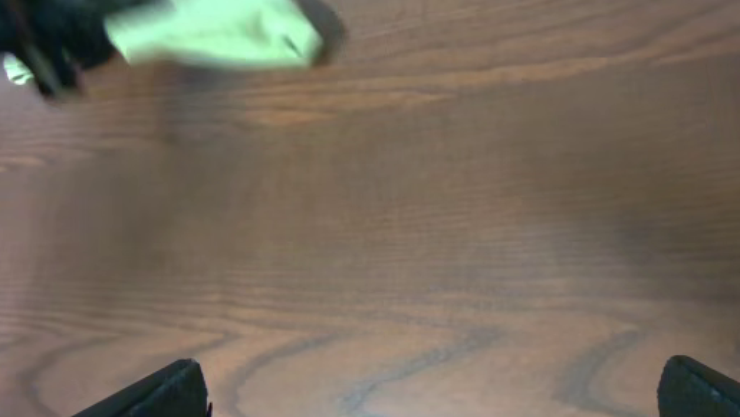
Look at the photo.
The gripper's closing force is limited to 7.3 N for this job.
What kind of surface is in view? It is a brown surface with a wood grain pattern.
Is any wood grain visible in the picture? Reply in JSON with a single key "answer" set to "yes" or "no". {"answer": "yes"}
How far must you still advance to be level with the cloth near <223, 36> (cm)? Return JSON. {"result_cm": 33.1}
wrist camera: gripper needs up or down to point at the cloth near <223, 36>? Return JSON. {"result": "up"}
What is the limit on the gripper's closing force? The closing force is limited to 7.3 N.
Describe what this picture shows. A brown wood-grain surface fills most of the view, with a blurry pale green item and a dark object at the top left, and dark gripper tips at the two bottom corners.
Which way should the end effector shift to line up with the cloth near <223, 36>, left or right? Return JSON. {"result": "left"}
